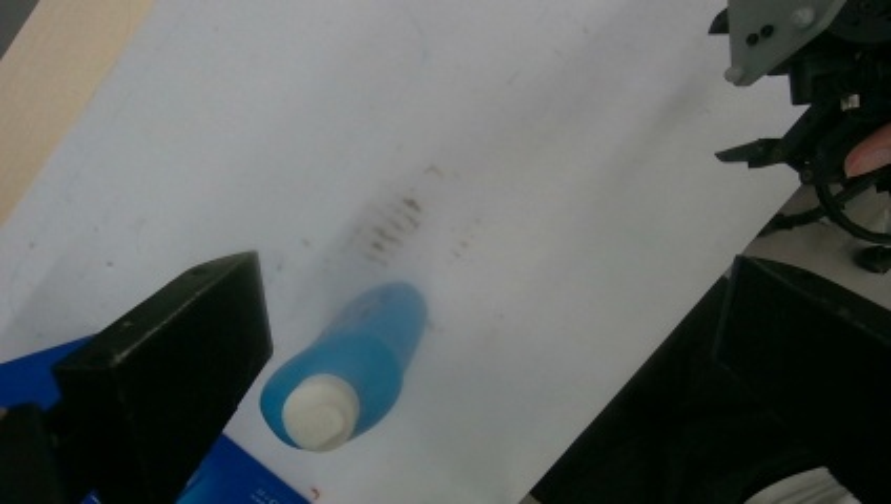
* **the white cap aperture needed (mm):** 33
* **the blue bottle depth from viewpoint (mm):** 219
